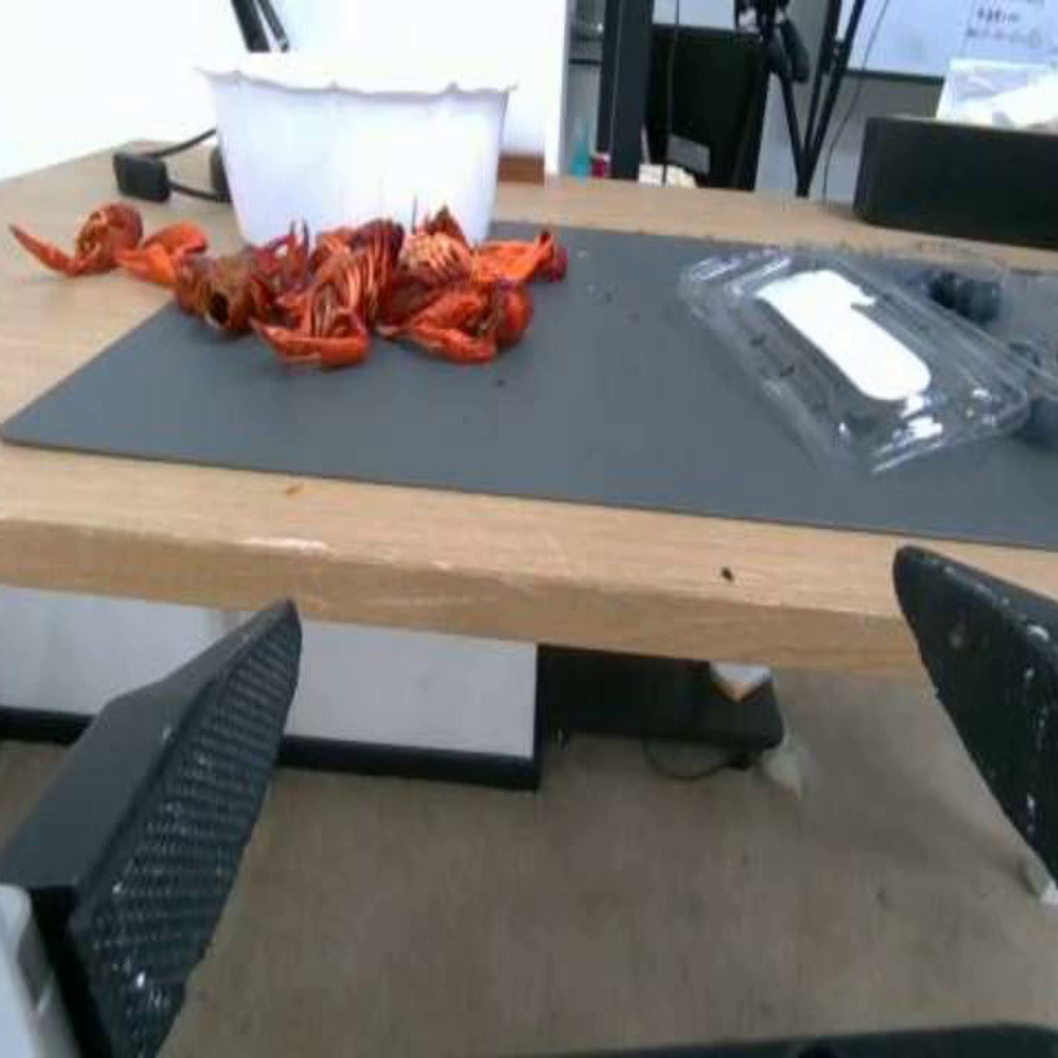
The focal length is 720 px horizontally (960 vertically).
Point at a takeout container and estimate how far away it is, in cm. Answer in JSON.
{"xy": [329, 144], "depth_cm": 45.6}
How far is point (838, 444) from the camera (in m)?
0.33
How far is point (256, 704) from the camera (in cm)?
10.3
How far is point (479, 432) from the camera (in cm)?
32.9
